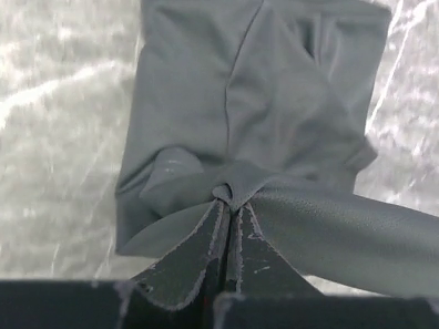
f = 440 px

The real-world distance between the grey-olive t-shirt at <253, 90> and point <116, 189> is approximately 124 millimetres.
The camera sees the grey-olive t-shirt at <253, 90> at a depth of 328 millimetres.
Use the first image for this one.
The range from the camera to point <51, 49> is 275 millimetres.
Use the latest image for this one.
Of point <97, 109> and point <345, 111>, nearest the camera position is point <97, 109>.
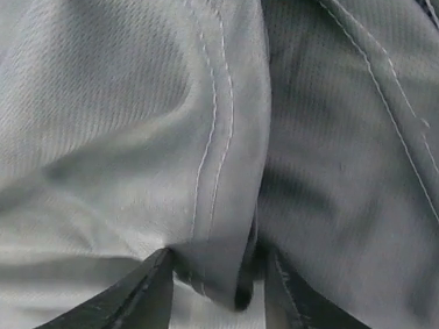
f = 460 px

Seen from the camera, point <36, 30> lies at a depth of 119 millimetres.
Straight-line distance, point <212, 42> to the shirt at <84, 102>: 38 millimetres.
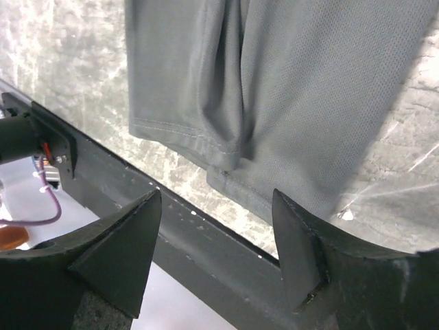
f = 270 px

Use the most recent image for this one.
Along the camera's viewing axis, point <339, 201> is 185 millimetres out.
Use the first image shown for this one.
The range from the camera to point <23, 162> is 273 millimetres.
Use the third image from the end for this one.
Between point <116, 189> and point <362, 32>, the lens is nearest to point <116, 189>.
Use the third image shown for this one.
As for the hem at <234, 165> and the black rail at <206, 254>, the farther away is the black rail.
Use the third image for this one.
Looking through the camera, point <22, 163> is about 530 millimetres away.
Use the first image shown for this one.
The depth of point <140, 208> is 290 millimetres.
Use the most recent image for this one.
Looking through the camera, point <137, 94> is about 266 millimetres away.
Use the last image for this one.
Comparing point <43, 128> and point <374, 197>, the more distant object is point <43, 128>.
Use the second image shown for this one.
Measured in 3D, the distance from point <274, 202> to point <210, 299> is 43 millimetres.
